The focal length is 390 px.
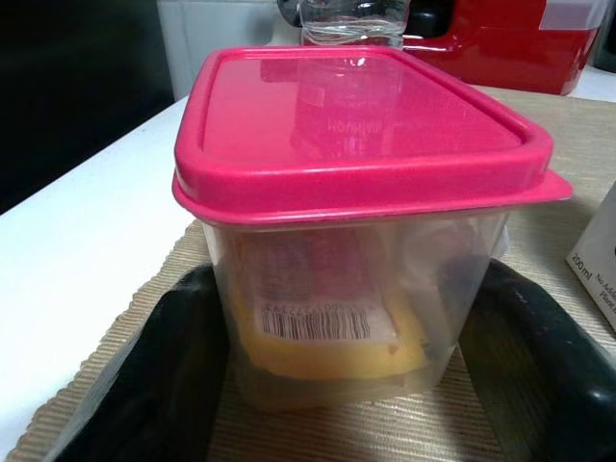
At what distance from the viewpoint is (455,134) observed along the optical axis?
69 mm

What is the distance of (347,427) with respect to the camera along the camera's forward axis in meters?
0.087

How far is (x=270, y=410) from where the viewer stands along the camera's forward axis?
0.291ft

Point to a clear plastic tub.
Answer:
[352,289]

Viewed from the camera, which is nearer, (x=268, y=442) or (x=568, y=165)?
(x=268, y=442)

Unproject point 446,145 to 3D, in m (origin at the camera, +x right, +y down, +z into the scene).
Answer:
(0.022, -0.014, 0.063)

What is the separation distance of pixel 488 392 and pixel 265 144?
0.064 metres

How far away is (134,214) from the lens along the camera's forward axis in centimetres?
16.6

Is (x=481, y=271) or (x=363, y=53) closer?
(x=481, y=271)

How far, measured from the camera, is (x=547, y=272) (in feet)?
0.429

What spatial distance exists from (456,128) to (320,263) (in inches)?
1.43

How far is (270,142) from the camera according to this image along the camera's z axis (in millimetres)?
64

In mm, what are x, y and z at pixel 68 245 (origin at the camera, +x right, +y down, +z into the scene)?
(-93, 6, 149)

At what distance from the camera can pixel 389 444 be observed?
8.4cm

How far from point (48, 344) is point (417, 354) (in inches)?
4.00

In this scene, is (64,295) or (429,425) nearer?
(429,425)

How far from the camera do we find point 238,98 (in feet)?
0.293

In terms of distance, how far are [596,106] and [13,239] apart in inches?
14.77
